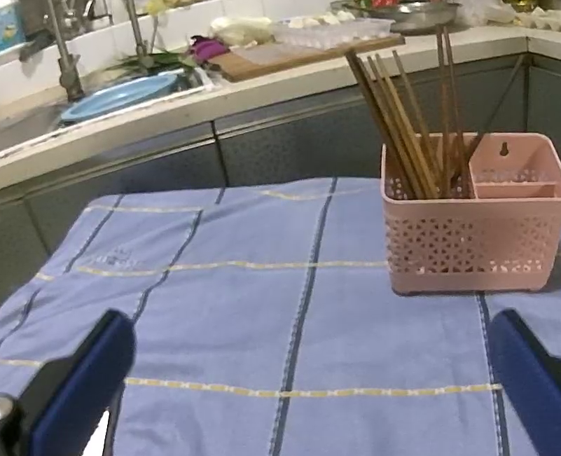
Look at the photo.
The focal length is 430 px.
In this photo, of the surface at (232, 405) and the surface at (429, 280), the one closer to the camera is the surface at (232, 405).
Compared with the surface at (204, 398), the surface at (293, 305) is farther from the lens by 7.2cm.
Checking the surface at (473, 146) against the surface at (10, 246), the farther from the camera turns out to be the surface at (10, 246).
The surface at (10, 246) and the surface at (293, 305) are 62.1cm apart.
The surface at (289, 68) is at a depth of 77.8cm.
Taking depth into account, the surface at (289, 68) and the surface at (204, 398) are 63.3cm apart.
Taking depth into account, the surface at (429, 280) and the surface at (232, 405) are 20.2cm apart.
